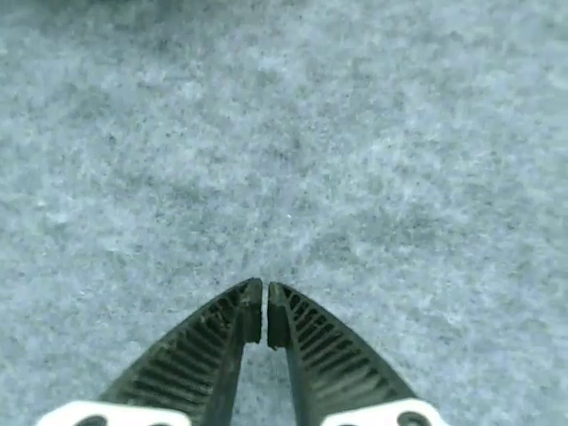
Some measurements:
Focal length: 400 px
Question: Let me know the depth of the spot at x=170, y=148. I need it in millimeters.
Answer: Depth: 146 millimeters.

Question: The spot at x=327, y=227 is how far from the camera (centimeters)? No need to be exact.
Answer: The spot at x=327, y=227 sits about 14 centimeters away.

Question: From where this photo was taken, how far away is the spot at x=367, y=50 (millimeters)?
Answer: 144 millimeters from the camera.

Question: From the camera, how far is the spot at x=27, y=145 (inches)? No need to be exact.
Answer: It's roughly 6 inches from the lens.

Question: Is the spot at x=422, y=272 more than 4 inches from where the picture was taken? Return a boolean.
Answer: True

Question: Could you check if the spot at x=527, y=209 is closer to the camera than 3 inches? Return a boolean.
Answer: False

